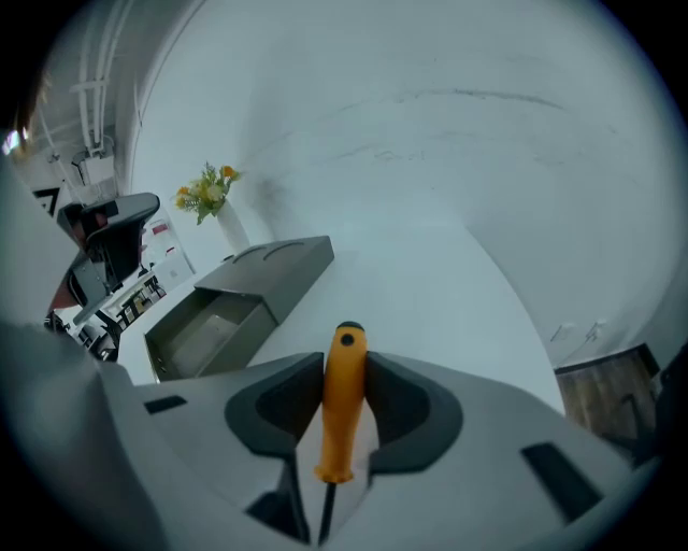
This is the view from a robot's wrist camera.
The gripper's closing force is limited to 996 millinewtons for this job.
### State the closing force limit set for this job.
The closing force limit is 996 millinewtons.

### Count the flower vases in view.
There is one flower vase.

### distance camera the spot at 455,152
10.0 inches

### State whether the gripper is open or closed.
Closed around a handle

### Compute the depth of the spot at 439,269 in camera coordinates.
9.2 inches

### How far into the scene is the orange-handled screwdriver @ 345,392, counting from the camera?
3.5 inches

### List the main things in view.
In view are a screwdriver with a yellow-orange handle, a grey box with an open drawer, a vase of flowers, a white table and a white wall.

